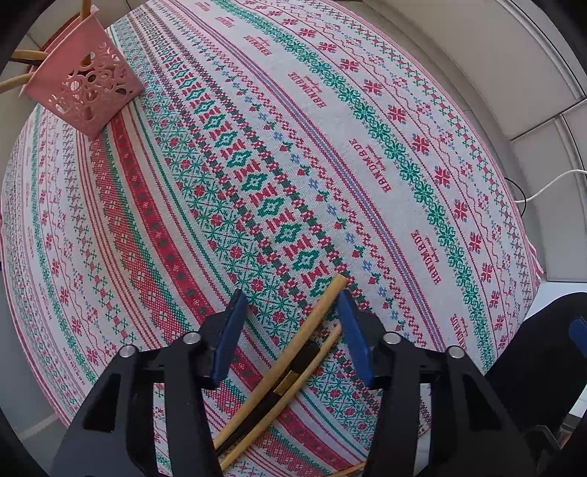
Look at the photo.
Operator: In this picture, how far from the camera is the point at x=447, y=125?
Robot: Somewhere near 14.4 centimetres.
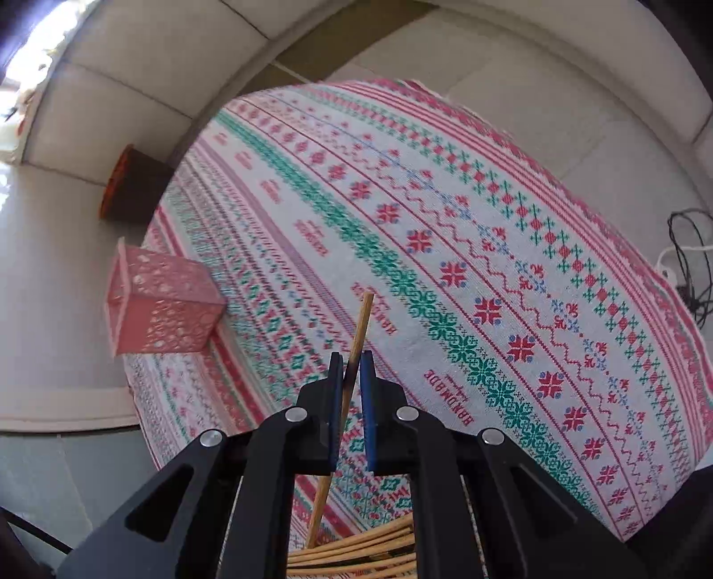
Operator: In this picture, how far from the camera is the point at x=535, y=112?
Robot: Somewhere near 33.9 centimetres.
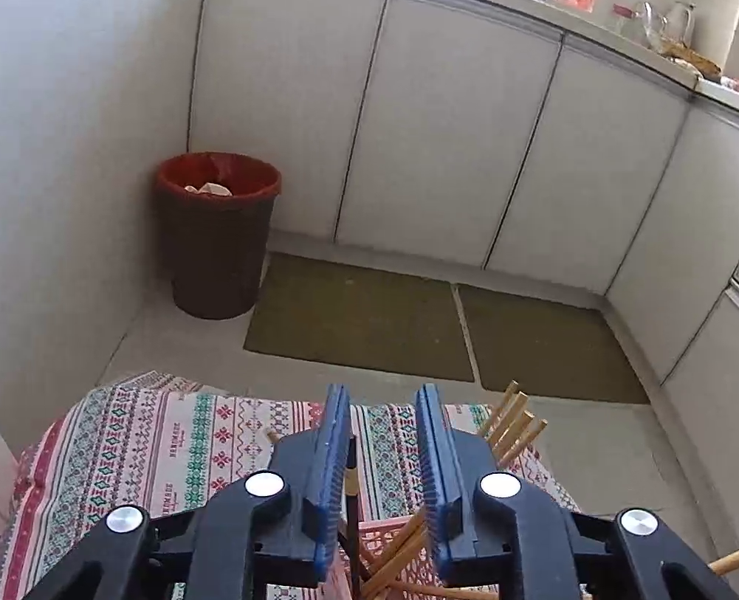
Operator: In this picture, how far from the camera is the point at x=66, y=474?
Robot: Somewhere near 35.2 centimetres.
